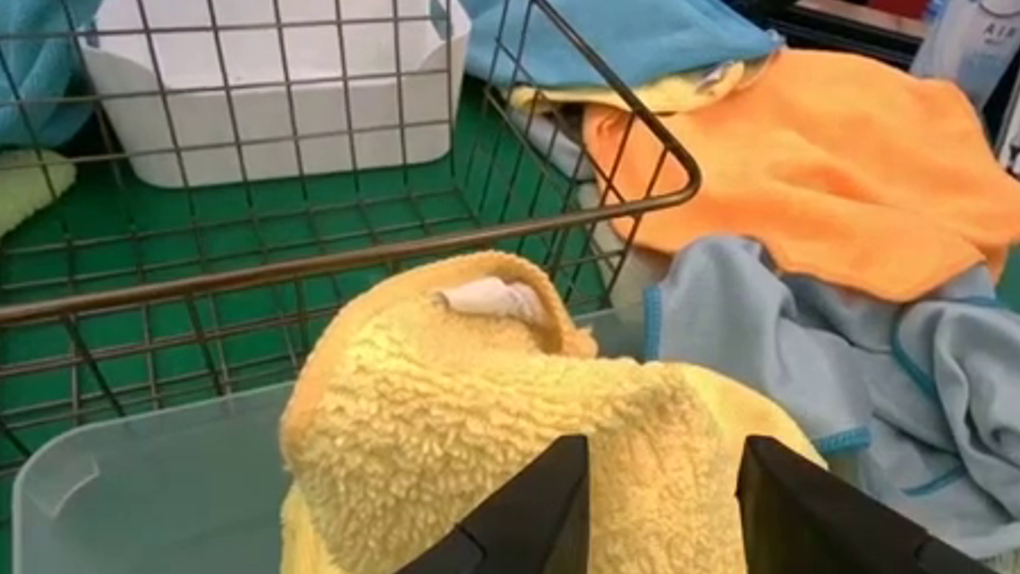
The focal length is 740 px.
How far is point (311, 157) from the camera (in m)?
0.41
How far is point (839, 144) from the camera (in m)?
0.45
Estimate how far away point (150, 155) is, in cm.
36.5
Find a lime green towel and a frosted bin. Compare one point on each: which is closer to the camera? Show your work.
Lime green towel: at (17, 189), depth ≈ 35.1 cm
Frosted bin: at (395, 96), depth ≈ 40.0 cm
Compare the depths: 35.1 < 40.0
Answer: lime green towel
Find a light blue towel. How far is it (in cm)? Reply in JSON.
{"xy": [935, 389], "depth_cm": 34.0}
